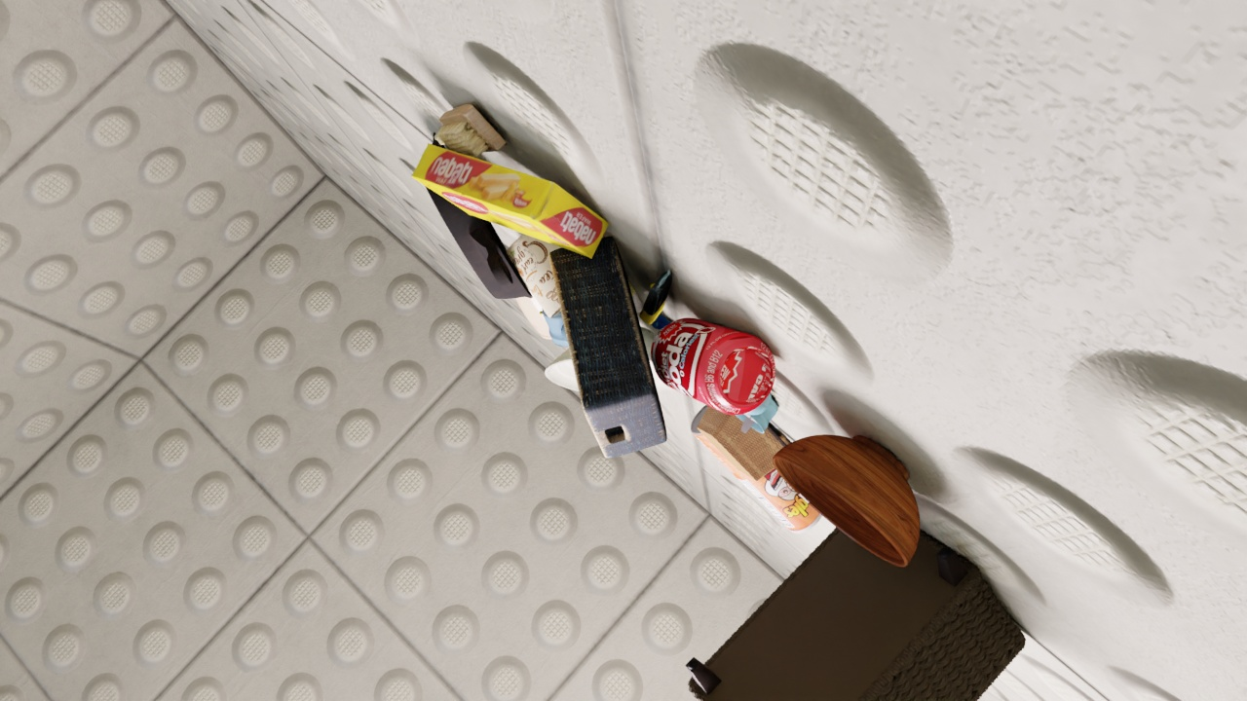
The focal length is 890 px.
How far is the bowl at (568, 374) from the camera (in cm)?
109.1
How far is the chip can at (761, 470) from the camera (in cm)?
118.4
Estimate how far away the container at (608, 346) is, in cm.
91.9
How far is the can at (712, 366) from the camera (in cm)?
85.0
